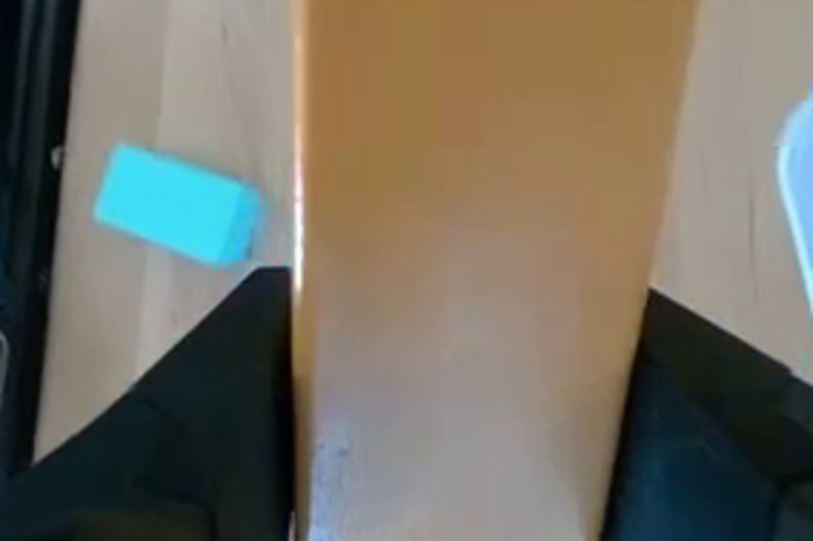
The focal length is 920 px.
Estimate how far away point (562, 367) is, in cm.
6.8
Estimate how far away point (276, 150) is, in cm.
33.3
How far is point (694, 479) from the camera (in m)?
0.073
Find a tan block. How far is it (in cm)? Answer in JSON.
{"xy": [493, 12], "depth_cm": 5.8}
